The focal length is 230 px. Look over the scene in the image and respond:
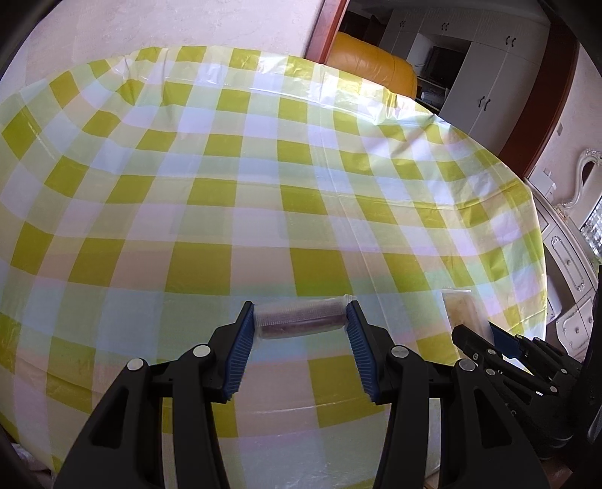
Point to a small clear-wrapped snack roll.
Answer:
(300, 319)

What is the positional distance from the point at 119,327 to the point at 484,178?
59.5 centimetres

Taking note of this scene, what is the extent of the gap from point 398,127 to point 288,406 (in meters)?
0.54

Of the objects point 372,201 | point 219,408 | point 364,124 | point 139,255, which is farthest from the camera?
point 364,124

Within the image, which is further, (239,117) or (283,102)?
(283,102)

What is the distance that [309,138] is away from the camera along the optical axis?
372 millimetres

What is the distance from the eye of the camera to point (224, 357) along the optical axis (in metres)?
0.07

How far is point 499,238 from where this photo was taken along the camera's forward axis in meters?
0.31

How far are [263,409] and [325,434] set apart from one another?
48mm

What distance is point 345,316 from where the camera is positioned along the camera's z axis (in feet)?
0.39

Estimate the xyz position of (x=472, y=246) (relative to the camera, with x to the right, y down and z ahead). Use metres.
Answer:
(0.299, -0.008, 0.329)

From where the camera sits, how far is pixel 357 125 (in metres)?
0.42

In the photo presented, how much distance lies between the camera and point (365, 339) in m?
0.09

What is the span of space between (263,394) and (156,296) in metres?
0.11

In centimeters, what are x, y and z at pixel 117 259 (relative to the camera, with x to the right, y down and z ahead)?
(-17.0, 0.8, 16.4)

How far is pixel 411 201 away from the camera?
0.35m

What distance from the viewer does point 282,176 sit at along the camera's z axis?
308 mm

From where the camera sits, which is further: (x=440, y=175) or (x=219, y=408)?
(x=440, y=175)
